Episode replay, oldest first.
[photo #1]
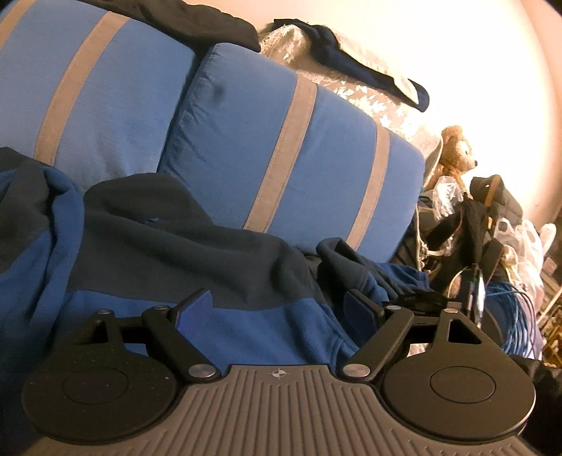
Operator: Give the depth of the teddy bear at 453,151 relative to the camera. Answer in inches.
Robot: It's roughly 30.5 in from the lens.
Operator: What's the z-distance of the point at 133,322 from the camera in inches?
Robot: Roughly 3.4 in.
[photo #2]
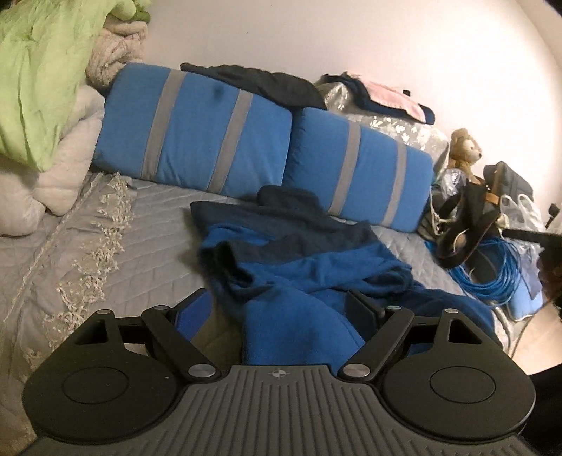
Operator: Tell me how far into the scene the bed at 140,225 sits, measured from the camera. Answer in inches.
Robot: Depth: 19.1 in.
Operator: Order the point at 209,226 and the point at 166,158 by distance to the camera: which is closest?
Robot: Pretty sure it's the point at 209,226.
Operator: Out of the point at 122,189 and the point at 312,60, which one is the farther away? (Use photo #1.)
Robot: The point at 312,60 is the farther one.
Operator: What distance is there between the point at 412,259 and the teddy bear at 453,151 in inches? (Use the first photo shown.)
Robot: They're about 20.5 in apart.
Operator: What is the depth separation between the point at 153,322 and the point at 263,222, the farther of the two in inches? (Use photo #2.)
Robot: 19.5 in farther.
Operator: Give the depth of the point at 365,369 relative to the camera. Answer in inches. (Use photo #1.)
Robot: Depth: 2.4 in.
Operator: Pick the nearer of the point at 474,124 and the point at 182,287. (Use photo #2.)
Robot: Pretty sure it's the point at 182,287.
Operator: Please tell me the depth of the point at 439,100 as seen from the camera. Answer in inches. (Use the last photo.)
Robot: Estimated at 39.3 in.
